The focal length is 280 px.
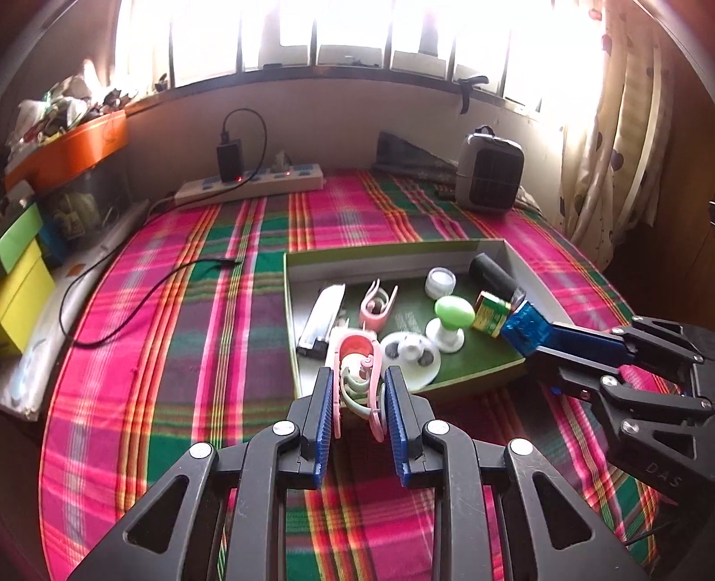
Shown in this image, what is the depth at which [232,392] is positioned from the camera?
17.5cm

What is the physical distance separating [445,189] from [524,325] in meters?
0.426

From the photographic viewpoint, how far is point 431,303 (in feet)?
0.815

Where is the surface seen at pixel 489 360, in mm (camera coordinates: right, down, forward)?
(108, 46, 205)

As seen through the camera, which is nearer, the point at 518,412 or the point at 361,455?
the point at 361,455

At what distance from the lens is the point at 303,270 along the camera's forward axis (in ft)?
0.813

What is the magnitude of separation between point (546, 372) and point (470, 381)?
54 millimetres

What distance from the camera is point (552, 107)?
1.420 feet

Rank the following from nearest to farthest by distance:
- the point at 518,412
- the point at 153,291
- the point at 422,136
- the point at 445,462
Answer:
the point at 445,462
the point at 518,412
the point at 153,291
the point at 422,136

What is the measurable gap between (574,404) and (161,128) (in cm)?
73.1

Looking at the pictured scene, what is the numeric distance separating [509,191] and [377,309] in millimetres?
343

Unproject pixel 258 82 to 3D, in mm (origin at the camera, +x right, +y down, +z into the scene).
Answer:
(-179, -400, 355)

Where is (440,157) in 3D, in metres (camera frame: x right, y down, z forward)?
(0.180, -0.317, 0.514)

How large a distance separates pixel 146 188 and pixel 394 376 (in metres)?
0.612

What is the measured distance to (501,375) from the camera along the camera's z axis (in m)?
0.168

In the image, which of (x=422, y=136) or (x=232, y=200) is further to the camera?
(x=422, y=136)

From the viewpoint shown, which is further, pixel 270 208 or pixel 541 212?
pixel 541 212

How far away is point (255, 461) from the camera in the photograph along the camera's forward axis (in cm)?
6.5

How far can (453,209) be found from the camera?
41.4 centimetres

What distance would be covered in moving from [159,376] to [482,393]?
252 mm

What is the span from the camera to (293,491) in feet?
0.437

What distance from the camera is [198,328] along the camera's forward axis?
0.695ft

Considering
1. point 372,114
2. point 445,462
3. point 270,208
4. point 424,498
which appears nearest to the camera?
point 445,462
